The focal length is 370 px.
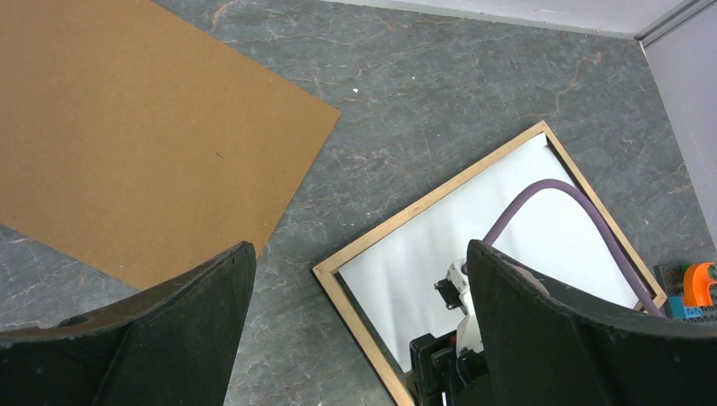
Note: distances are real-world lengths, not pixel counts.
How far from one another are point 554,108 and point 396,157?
31.8 centimetres

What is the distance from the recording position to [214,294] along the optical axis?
107 millimetres

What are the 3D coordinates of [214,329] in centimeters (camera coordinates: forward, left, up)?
(10.7, 4.4, -3.7)

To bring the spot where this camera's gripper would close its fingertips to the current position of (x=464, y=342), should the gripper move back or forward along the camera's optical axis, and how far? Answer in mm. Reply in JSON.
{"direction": "forward", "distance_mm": 140}

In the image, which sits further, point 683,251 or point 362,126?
point 683,251

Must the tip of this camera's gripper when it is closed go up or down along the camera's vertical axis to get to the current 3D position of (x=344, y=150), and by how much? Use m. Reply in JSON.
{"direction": "up", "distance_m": 0.089}

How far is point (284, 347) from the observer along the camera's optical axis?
0.403 m

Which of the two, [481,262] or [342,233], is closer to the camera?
[481,262]

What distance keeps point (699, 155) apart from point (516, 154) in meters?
0.427

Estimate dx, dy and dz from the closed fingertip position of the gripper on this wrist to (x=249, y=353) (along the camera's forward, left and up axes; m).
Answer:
(0.242, 0.122, -0.142)

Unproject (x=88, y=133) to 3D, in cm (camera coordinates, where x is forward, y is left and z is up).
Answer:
(39.9, 30.5, 7.9)

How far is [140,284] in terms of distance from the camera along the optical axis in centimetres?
37.6

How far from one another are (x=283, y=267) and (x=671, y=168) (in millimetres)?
719

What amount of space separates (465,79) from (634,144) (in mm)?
350

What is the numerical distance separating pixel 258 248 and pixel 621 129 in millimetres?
658

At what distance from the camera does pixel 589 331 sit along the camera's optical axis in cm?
6.8

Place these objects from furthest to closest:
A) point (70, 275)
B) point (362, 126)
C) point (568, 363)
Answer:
point (362, 126) → point (70, 275) → point (568, 363)

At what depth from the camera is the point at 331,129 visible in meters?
0.487

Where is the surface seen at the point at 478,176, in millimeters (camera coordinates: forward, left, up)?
(536, -167, 41)

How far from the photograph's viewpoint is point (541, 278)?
10.1cm

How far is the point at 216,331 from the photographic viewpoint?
109 mm

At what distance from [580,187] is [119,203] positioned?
632mm

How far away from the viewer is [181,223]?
0.403 m

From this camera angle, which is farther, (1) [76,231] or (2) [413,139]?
(2) [413,139]

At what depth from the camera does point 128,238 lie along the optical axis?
38.4 cm

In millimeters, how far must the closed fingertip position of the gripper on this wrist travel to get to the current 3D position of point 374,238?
299

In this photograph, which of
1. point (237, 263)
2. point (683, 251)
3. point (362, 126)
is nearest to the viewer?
point (237, 263)
